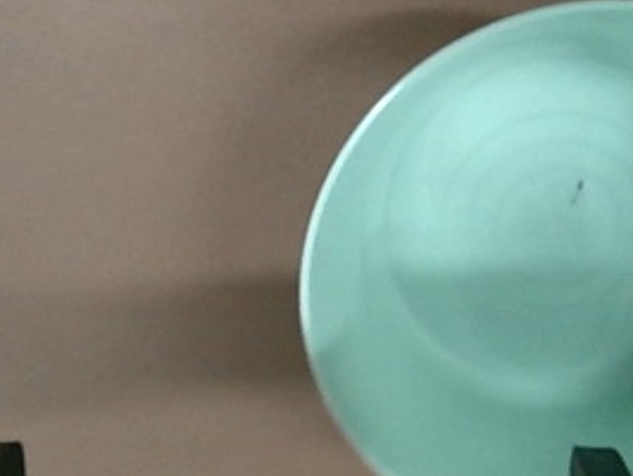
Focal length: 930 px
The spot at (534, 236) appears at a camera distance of 229mm.
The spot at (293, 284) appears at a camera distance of 237mm.
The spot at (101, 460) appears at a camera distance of 256mm.
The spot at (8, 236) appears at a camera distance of 235mm.
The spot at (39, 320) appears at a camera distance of 242mm.
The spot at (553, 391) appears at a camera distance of 241mm.
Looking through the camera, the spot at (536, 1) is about 210mm away.
